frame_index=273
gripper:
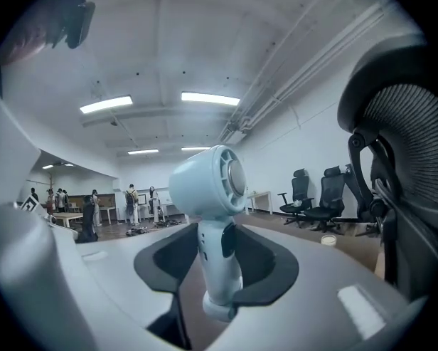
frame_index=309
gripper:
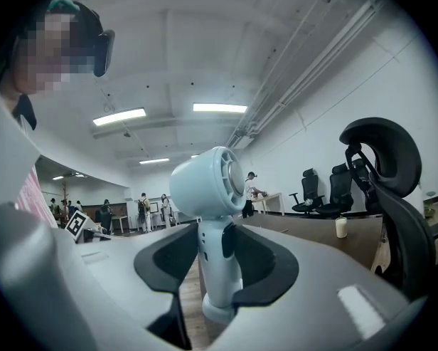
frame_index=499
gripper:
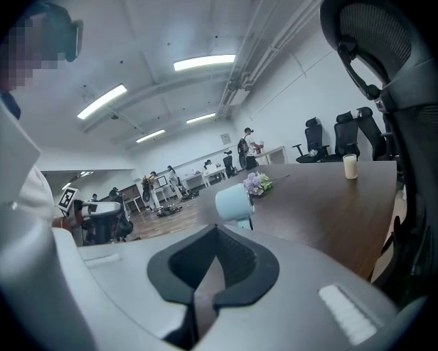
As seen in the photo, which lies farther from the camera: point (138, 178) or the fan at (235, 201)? point (138, 178)
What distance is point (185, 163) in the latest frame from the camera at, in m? 5.34 m
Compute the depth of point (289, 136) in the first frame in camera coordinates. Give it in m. 2.33 m
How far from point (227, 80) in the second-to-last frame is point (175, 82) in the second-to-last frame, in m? 1.29 m
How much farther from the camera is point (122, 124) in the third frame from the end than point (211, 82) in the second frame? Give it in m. 0.47 m
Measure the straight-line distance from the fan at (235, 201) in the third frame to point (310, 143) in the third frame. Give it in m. 2.72 m
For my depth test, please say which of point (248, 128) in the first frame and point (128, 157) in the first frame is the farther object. point (128, 157) in the first frame
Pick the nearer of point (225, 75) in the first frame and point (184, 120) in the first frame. point (225, 75) in the first frame
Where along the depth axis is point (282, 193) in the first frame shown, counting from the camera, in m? 2.29 m
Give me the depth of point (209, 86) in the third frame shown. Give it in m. 3.03 m
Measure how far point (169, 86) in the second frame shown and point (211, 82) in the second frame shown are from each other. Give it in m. 1.03 m
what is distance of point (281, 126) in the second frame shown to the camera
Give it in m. 2.78 m
